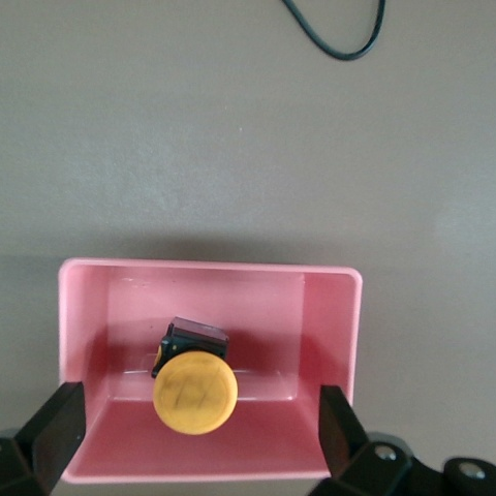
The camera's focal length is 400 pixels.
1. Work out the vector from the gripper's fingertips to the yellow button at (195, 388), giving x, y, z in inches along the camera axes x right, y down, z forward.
(-0.2, 0.1, 0.7)
